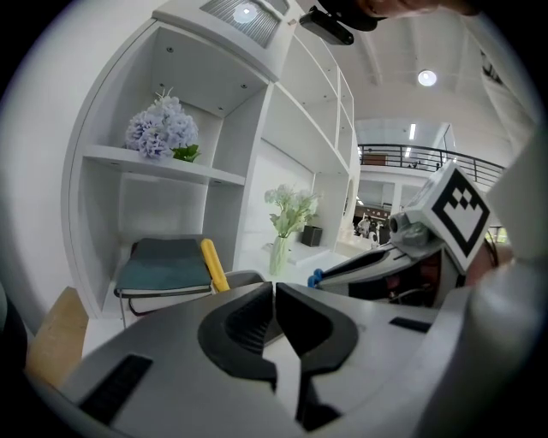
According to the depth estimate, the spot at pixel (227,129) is 331 mm from the camera.
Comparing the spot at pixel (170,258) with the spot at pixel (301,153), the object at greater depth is the spot at pixel (301,153).
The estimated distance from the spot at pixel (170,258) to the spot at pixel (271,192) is 290 mm.
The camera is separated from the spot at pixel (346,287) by 103 mm.
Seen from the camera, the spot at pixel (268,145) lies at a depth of 556 mm.
